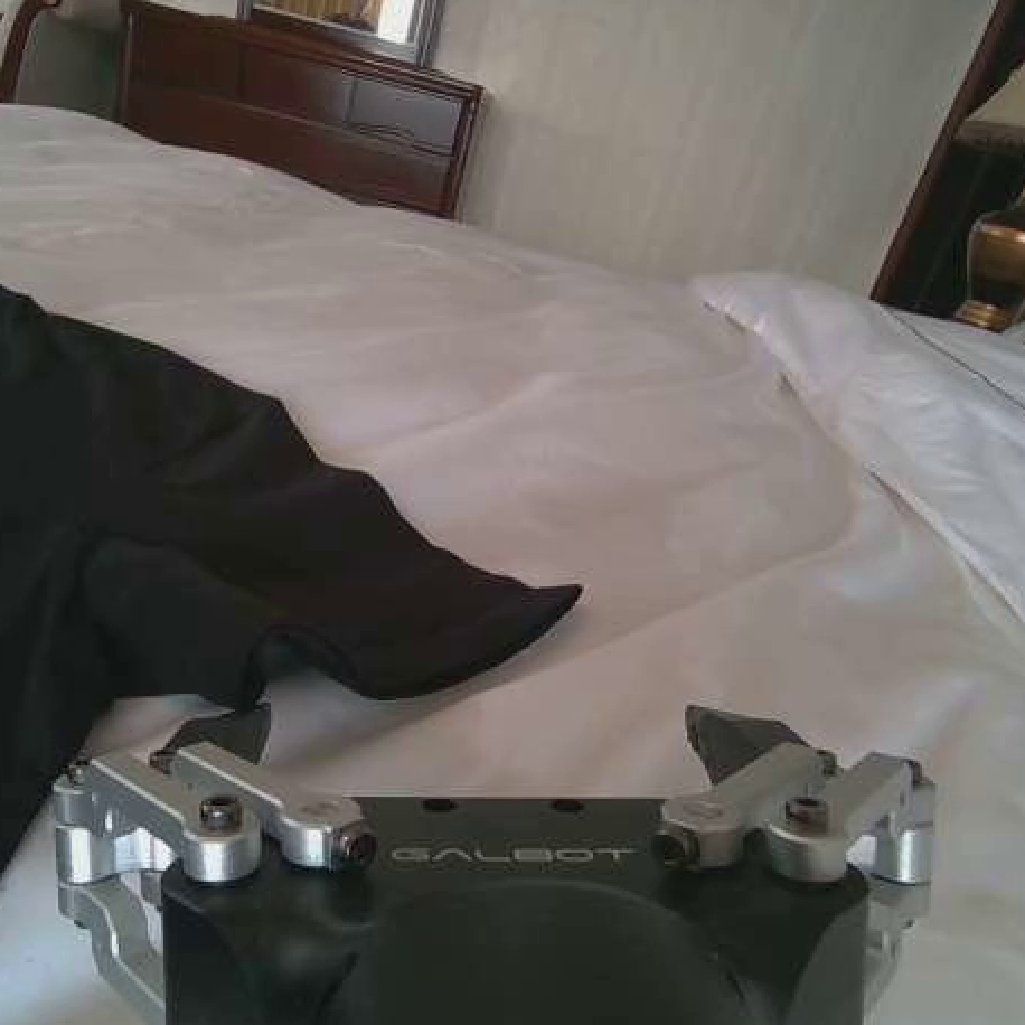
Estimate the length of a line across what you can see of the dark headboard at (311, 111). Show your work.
Actual span ≈ 113.6 cm
Edge pixels: (124, 62), (467, 153)
Apparent span = sqrt((467 - 124)^2 + (153 - 62)^2) = 355 px
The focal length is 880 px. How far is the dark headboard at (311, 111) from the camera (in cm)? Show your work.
Depth = focal length * actual span / apparent span = 880 * 113.6 / 355 = 281.6 cm
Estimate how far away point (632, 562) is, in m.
0.40
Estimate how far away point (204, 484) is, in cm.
36.3
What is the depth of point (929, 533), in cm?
53.1
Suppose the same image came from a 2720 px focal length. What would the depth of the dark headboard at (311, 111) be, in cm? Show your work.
Depth = focal length * actual span / apparent span = 2720 * 113.6 / 355 = 870.4 cm
